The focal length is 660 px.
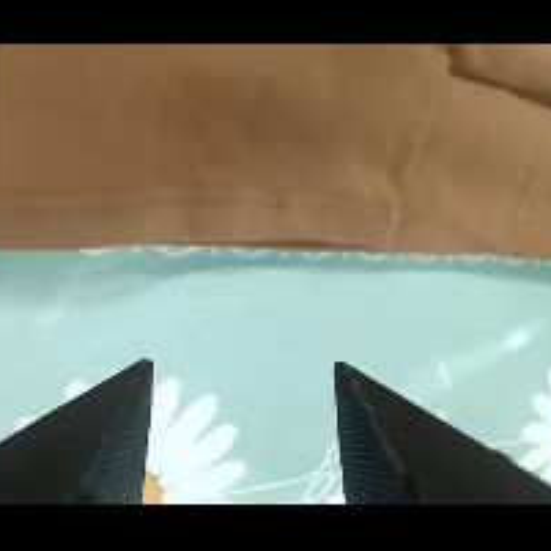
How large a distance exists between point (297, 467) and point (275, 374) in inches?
2.02

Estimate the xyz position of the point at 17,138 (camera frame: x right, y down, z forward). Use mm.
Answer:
(-94, -50, 239)

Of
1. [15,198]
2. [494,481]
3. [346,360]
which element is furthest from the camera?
[346,360]

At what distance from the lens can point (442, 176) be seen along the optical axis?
348 millimetres

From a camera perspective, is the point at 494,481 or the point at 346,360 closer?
the point at 494,481

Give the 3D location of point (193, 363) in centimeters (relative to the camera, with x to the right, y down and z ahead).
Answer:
(-3.6, 3.8, 28.6)

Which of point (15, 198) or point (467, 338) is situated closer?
point (15, 198)

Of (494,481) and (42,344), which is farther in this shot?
(42,344)

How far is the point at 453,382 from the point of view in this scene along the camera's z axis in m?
0.372

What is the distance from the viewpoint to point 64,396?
0.258 m

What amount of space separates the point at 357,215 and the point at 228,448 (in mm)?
127

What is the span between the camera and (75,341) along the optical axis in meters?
0.258

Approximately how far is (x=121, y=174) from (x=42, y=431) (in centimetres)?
19.1

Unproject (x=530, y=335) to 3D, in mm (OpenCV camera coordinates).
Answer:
(154, 36, 402)

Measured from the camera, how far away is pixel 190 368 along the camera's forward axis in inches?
11.26

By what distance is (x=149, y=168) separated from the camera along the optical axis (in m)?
0.266

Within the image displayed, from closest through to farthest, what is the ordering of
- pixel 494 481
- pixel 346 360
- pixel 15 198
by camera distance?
pixel 494 481, pixel 15 198, pixel 346 360

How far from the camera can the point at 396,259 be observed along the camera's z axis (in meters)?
0.339

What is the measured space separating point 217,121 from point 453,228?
14.9cm

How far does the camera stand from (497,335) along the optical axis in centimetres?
38.6

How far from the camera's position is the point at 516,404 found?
40.3 centimetres

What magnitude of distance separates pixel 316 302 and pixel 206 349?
0.060 metres

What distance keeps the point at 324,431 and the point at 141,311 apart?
0.386 ft
